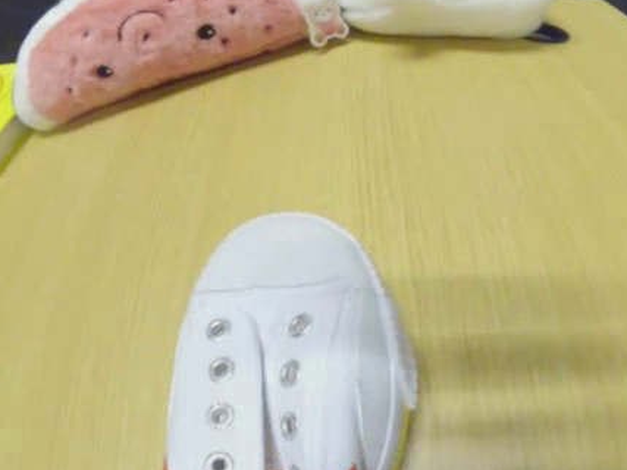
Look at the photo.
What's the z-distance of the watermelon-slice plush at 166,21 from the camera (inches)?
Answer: 12.6 in.
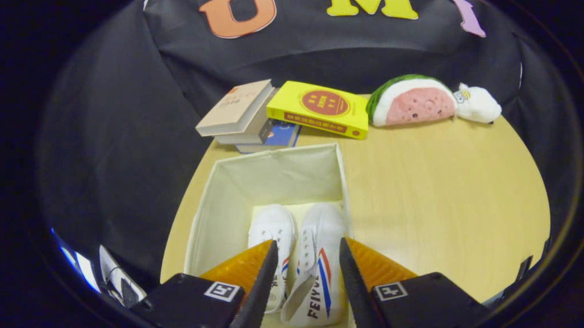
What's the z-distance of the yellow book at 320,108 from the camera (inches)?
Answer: 18.1 in.
